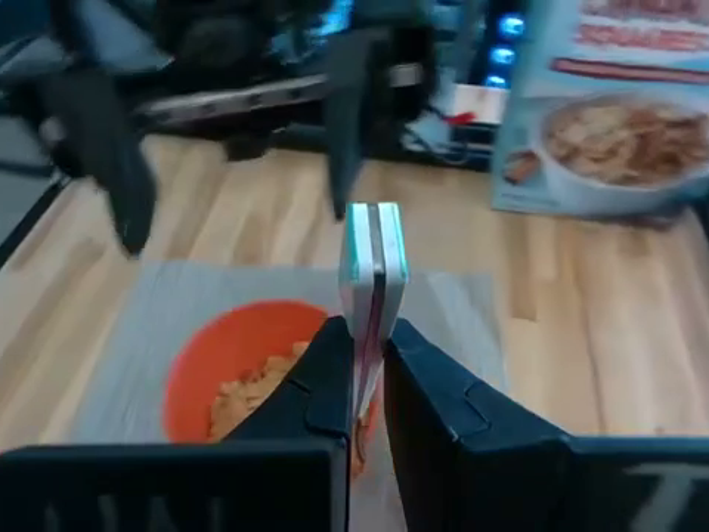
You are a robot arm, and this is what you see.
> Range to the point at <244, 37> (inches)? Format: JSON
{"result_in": 7.9}
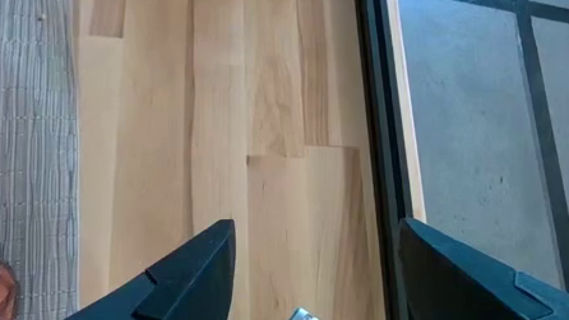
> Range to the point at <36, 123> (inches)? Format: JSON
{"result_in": 10.5}
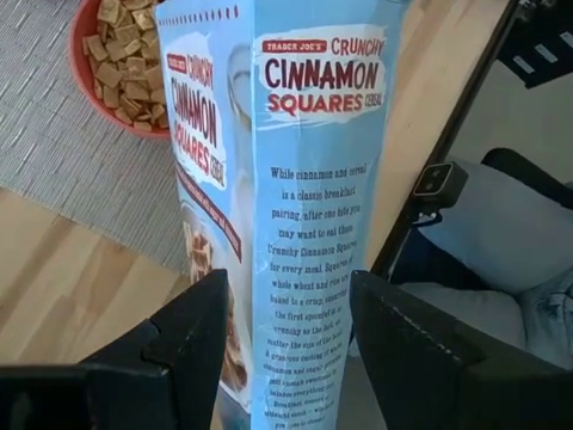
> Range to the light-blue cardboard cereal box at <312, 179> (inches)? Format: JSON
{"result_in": 5.7}
